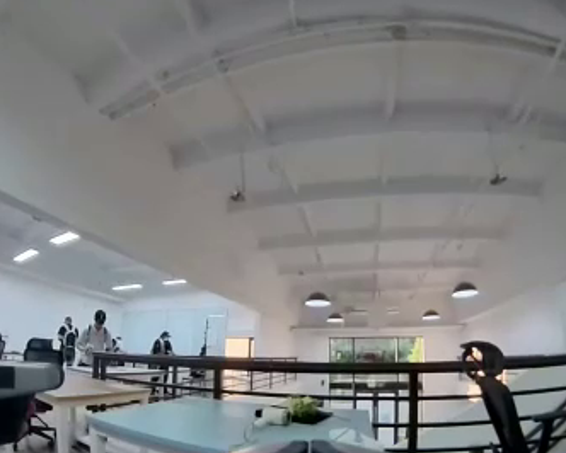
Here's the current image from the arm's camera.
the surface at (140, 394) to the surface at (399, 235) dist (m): 5.26
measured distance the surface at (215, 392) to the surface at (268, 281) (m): 4.98
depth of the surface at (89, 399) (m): 1.26
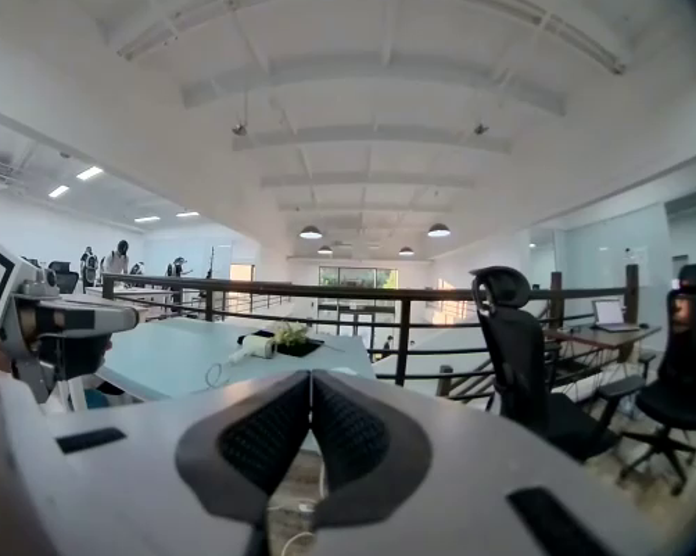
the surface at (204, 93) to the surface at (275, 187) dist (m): 3.11
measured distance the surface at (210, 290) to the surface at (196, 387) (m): 1.18
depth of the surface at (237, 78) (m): 1.79
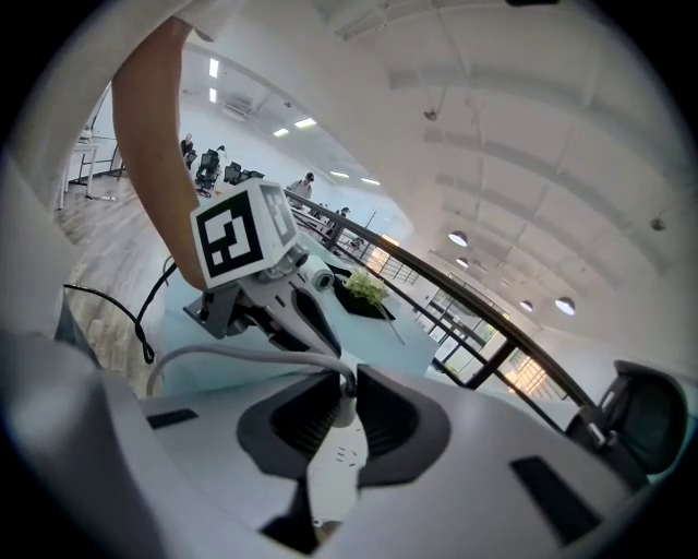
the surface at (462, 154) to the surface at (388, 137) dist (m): 1.68
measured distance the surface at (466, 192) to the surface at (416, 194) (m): 1.45
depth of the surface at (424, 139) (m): 2.86
